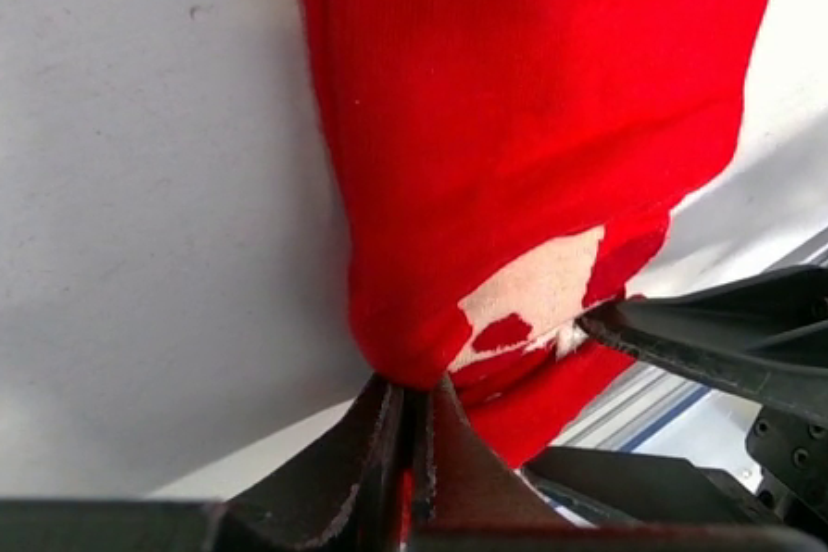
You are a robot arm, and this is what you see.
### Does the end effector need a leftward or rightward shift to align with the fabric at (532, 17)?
Right.

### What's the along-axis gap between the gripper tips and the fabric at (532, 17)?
Around 11 millimetres.

